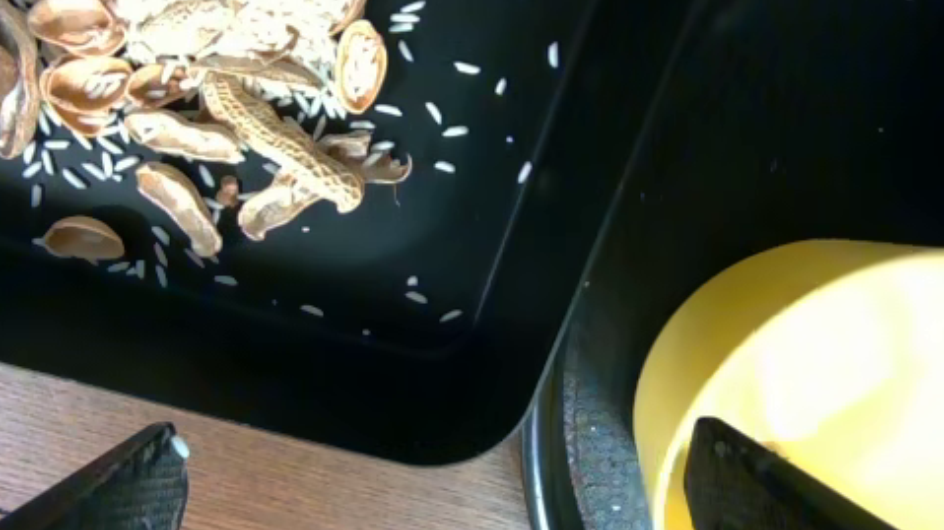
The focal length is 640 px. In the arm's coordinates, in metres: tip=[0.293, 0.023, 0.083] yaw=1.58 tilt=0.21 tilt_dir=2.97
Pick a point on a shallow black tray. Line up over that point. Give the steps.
Shallow black tray: pixel (410, 393)
Spot straight below the gripper: (425, 271)
Error right in the picture ≈ -0.004 m
Error up in the picture ≈ -0.032 m
Picture right, in the arm's axes = (cos(yaw), sin(yaw)) = (cos(1.58), sin(1.58)) = (-0.009, 1.000)
Picture up, in the arm's axes = (-sin(yaw), cos(yaw)) = (-1.000, -0.009)
Move = error right × picture right + error up × picture up = -0.004 × (-0.009, 1.000) + (-0.032) × (-1.000, -0.009) = (0.032, -0.004) m
Goal = tip + move = (0.293, 0.023) + (0.032, -0.004) = (0.325, 0.019) m
Distance to move = √(0.032² + (-0.004)²) = 0.032 m
Lined up already (within 0.02 m)? 0.032 ≥ 0.02, so no
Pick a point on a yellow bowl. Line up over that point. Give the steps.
Yellow bowl: pixel (876, 353)
Spot straight below the gripper: (425, 271)
Error right in the picture ≈ 0.133 m
Error up in the picture ≈ -0.024 m
Picture right, in the arm's axes = (cos(yaw), sin(yaw)) = (cos(1.58), sin(1.58)) = (-0.009, 1.000)
Picture up, in the arm's axes = (-sin(yaw), cos(yaw)) = (-1.000, -0.009)
Move = error right × picture right + error up × picture up = 0.133 × (-0.009, 1.000) + (-0.024) × (-1.000, -0.009) = (0.023, 0.133) m
Goal = tip + move = (0.293, 0.023) + (0.023, 0.133) = (0.316, 0.156) m
Distance to move = √(0.023² + 0.133²) = 0.135 m
Lined up already (within 0.02 m)? 0.135 ≥ 0.02, so no
